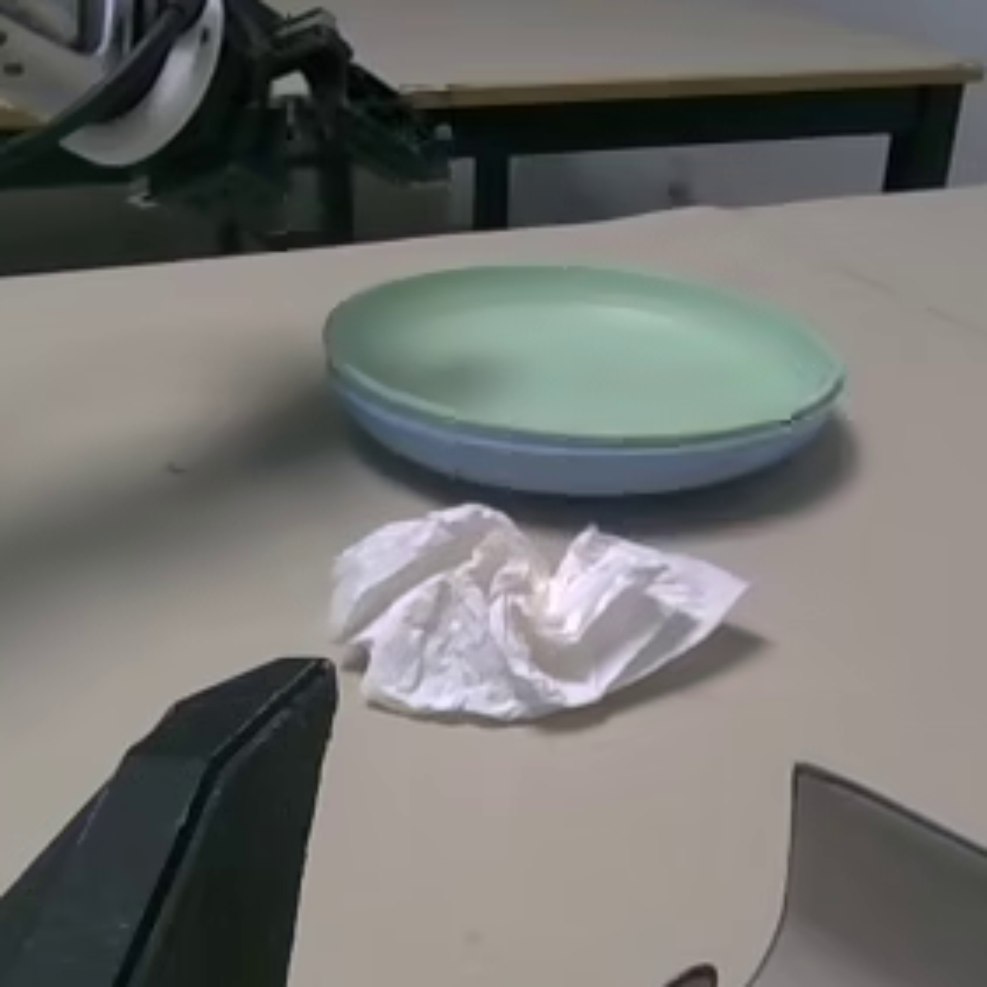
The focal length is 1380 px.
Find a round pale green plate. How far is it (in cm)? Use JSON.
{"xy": [593, 358], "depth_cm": 55.2}
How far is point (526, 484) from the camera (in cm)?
43.6
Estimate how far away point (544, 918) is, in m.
0.29
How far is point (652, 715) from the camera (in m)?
0.35
